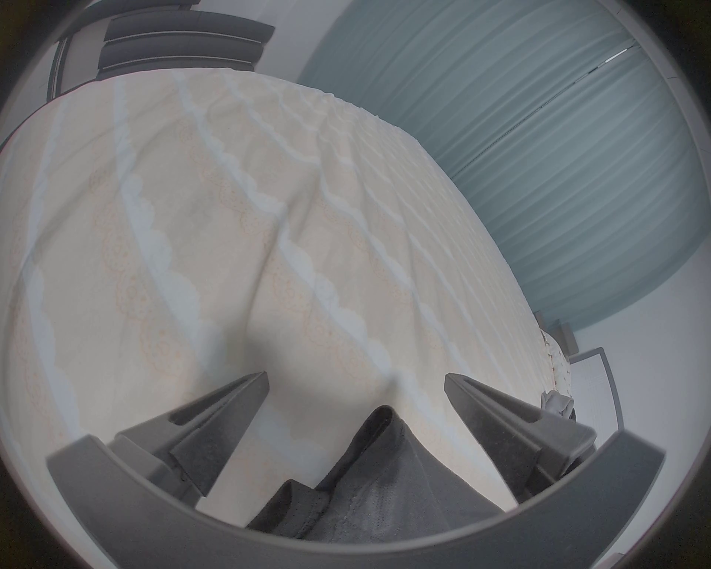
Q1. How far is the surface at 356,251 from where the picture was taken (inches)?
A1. 6.1 in

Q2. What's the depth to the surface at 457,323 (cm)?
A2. 21.4 cm

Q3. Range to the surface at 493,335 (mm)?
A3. 285 mm

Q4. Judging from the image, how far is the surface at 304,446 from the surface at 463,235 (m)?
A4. 0.504 m

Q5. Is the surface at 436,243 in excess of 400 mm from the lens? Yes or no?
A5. no

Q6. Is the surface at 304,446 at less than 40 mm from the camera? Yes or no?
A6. no

